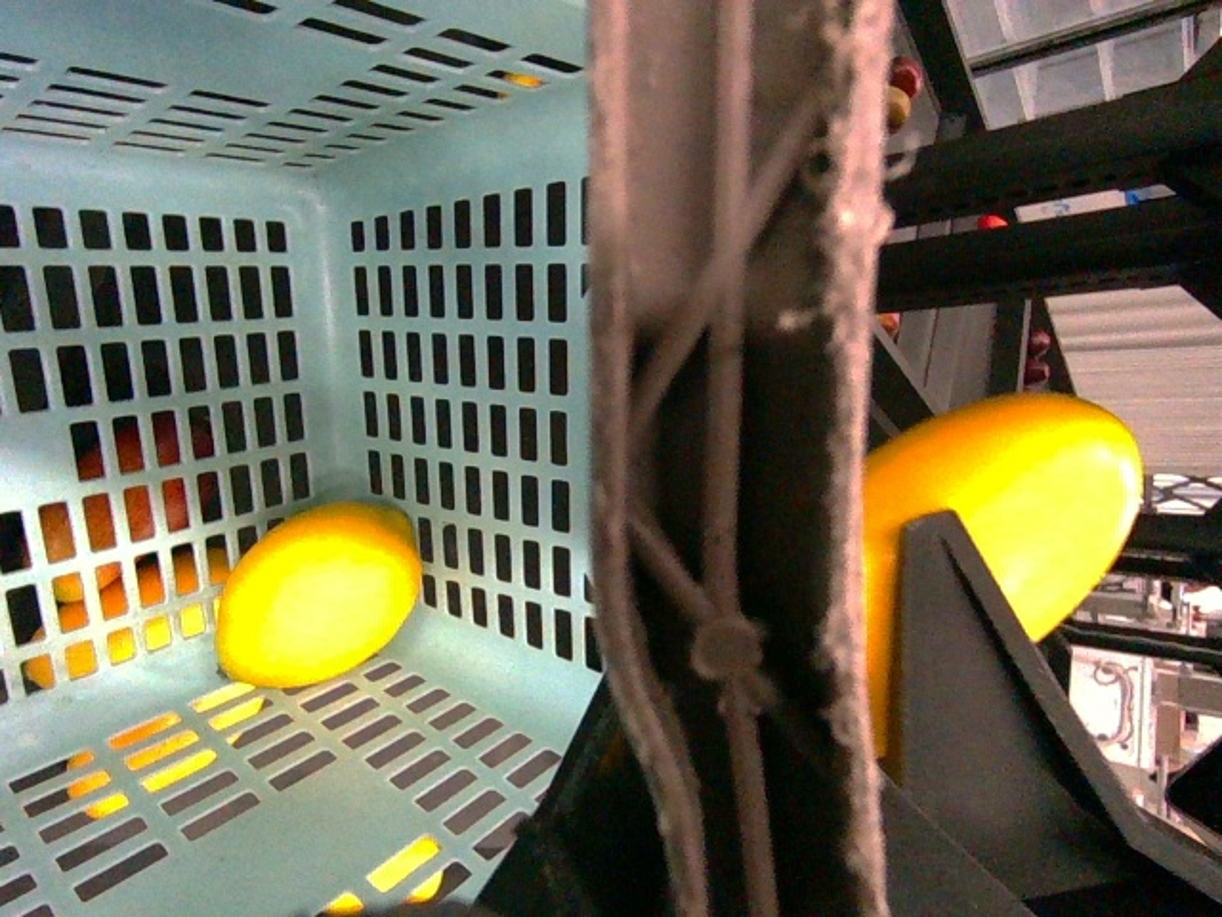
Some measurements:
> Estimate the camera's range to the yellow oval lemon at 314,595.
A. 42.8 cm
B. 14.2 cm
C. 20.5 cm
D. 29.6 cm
D.
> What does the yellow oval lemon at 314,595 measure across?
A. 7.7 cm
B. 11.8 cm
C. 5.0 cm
A.
